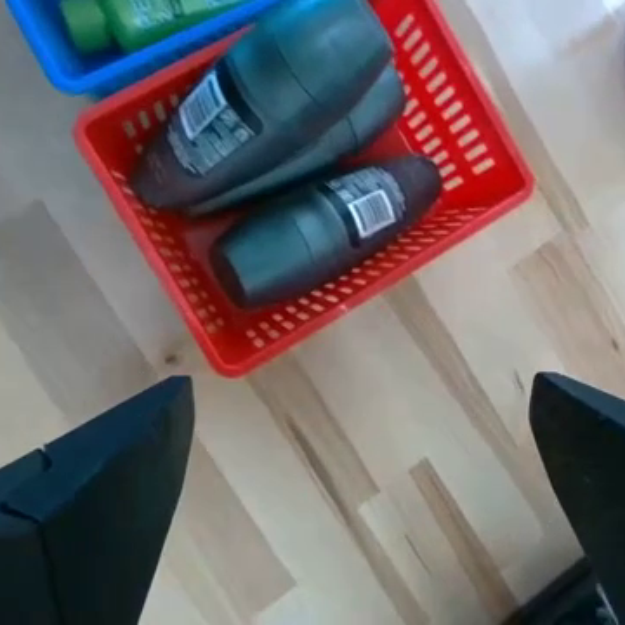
Input: Estimate the straight-line distance from the gripper tips to the blue basket seen at (99, 75). Use m. Leave out the unit.
Output: 0.170
Input: How should the TCP move vertically in its camera image, up or down, to point straight at the red basket seen at (450, 129)?
Output: up
Input: how far is the red basket seen at (450, 129) off the gripper centerline, left or right (m)?
Output: right: 0.048
Input: how far ahead of the gripper tips is the red basket seen at (450, 129) along its axis
Use m. Leave out the unit.
Output: 0.175
